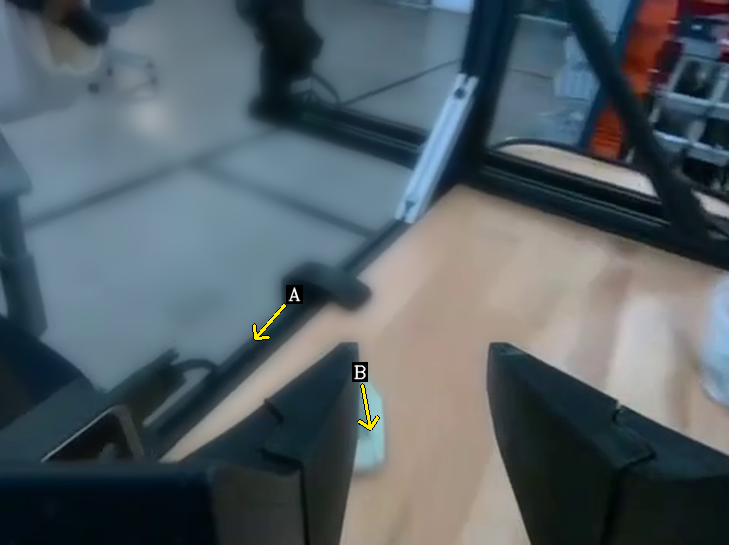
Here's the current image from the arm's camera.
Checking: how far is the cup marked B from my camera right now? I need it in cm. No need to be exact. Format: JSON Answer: {"estimate_cm": 25}
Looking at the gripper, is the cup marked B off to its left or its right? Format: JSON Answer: {"estimate": "left"}
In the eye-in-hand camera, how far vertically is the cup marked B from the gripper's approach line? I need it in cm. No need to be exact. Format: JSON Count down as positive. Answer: {"down_cm": 11}
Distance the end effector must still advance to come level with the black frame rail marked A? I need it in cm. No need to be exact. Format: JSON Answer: {"estimate_cm": 18}
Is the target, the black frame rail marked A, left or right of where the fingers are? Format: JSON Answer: {"estimate": "left"}
